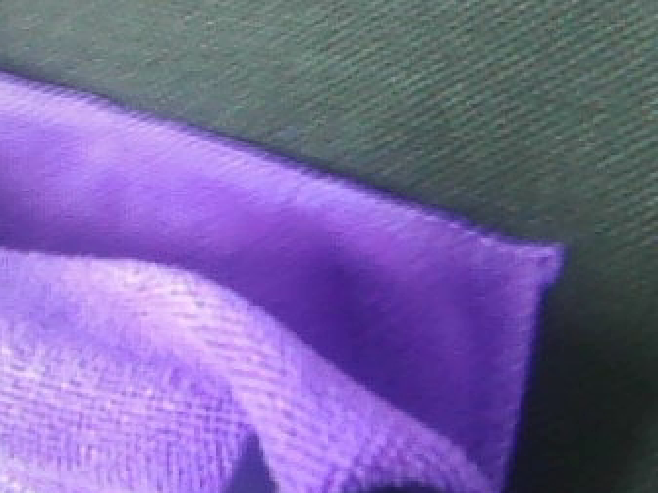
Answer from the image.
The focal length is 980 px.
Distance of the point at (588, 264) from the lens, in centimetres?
about 16.0 centimetres
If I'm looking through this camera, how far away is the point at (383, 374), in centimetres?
about 16.4 centimetres
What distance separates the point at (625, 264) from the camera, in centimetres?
about 15.8 centimetres
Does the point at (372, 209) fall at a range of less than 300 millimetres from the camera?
yes
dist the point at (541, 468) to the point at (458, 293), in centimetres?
about 3.1 centimetres
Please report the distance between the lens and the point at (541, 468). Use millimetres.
about 161 millimetres
